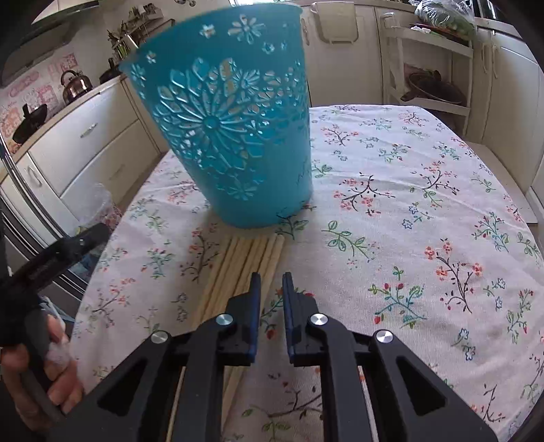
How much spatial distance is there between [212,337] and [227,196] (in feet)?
0.34

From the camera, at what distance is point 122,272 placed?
17.5cm

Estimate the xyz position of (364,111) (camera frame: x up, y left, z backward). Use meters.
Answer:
(0.186, -0.155, -0.295)

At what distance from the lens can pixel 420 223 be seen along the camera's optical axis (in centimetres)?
14.0

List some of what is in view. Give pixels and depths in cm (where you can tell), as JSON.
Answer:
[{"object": "flowered tablecloth", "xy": [409, 204], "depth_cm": 15.7}, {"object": "white shelf rack", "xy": [429, 67]}, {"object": "teal cut-out basket", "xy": [231, 135], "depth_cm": 11.0}]

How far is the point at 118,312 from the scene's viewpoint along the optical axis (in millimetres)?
143

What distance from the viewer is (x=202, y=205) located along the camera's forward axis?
0.710ft

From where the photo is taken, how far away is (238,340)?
0.07m

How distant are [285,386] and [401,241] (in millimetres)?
127

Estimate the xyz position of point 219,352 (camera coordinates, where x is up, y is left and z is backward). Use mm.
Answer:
(-47, 19, -63)

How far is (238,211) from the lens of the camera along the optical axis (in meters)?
0.16

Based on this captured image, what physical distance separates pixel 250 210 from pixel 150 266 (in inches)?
4.48

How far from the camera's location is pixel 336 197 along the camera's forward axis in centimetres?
18.1

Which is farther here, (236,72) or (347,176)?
(347,176)

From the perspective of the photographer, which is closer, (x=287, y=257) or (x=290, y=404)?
(x=290, y=404)

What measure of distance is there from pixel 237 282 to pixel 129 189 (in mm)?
1348

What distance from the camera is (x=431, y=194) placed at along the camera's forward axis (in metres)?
0.16

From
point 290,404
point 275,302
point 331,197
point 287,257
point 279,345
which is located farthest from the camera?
point 331,197
